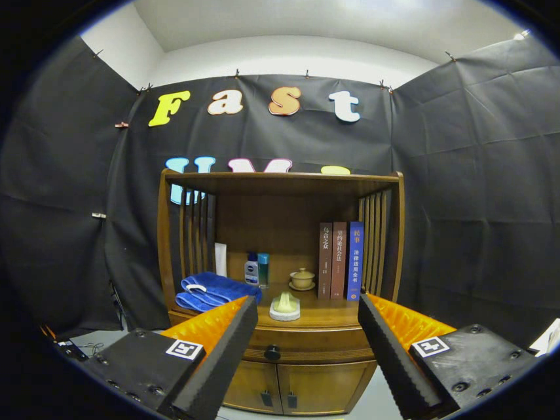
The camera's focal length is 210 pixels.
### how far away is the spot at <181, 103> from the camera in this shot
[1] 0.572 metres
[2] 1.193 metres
2

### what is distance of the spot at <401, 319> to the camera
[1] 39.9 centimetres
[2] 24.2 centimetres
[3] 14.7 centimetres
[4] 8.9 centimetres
4

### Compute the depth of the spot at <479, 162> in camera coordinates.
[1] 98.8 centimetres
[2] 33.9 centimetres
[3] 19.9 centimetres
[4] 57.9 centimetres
4

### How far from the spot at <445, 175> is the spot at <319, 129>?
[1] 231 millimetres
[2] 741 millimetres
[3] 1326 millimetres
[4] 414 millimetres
2

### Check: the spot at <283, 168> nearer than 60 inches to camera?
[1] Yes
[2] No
1

